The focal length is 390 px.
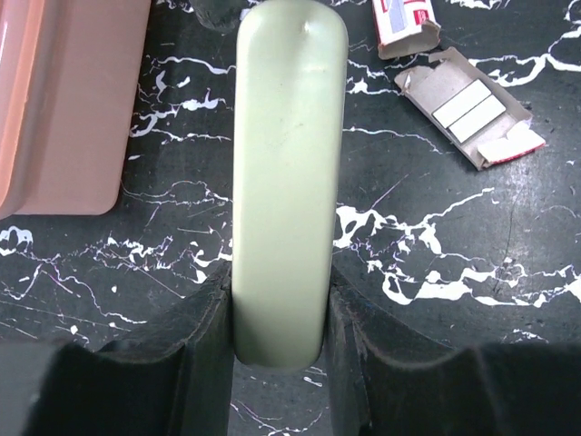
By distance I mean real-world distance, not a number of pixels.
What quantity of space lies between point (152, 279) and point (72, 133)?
4.52 inches

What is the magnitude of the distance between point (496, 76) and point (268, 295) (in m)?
0.218

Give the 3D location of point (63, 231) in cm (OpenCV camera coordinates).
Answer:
(-18.4, 1.1, 31.4)

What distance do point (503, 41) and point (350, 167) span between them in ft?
0.396

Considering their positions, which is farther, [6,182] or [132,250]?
[132,250]

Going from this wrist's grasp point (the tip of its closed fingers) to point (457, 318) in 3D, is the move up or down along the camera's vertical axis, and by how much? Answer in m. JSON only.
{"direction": "down", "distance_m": 0.041}

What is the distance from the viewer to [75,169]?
0.246 metres

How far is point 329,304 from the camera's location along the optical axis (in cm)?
11.2

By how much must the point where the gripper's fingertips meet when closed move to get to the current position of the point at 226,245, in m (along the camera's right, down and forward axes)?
(-0.041, 0.000, 0.127)

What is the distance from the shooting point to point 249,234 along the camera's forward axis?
105 mm

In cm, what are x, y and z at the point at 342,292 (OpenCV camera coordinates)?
(1.5, 2.1, 11.0)

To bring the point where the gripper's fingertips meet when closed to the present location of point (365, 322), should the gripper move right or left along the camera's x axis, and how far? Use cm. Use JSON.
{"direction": "right", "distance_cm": 2.1}

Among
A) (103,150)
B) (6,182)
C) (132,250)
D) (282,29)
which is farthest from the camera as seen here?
(132,250)

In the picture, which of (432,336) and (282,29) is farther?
(432,336)

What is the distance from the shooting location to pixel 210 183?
28.4cm

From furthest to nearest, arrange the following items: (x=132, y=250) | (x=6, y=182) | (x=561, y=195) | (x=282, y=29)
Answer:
(x=132, y=250), (x=561, y=195), (x=6, y=182), (x=282, y=29)

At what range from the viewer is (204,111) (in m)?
0.291

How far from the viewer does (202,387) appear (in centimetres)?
8.0

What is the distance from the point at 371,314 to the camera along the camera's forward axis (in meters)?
0.093

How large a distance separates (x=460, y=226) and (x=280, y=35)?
0.187m

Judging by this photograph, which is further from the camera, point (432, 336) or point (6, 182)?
point (432, 336)

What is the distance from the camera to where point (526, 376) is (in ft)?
0.104

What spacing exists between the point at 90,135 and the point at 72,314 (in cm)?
14.6

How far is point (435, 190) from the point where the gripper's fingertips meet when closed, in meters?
0.139

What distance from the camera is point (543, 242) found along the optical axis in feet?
0.747

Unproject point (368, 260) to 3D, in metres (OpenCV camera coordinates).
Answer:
(0.050, 0.027, 0.252)

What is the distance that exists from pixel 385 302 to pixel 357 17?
0.191 m
